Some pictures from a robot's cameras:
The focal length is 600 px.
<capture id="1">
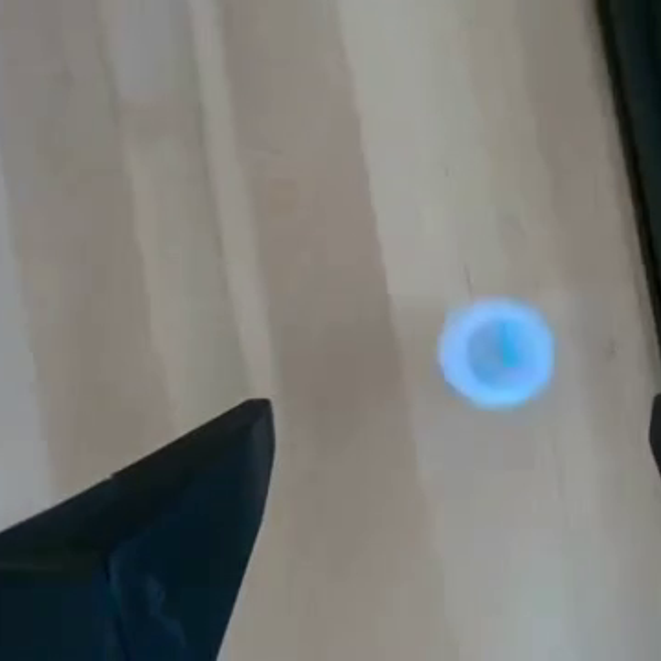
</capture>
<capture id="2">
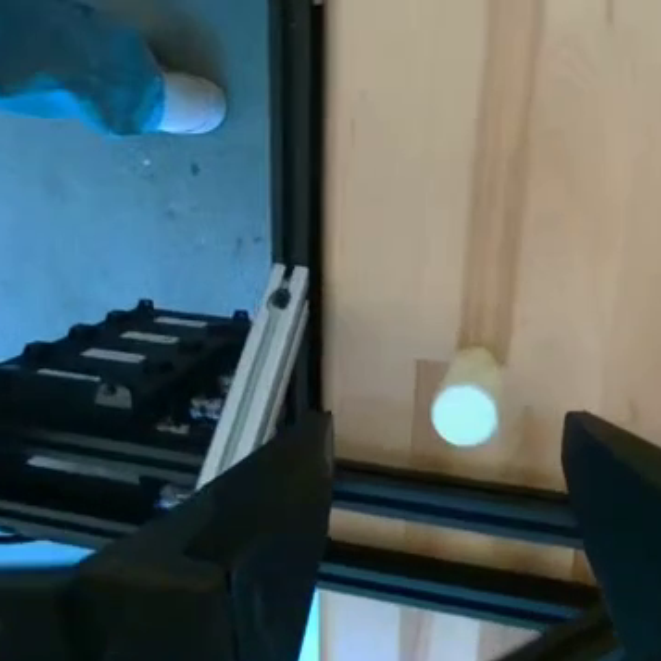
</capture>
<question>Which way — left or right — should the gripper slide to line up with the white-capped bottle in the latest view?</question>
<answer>Right.</answer>
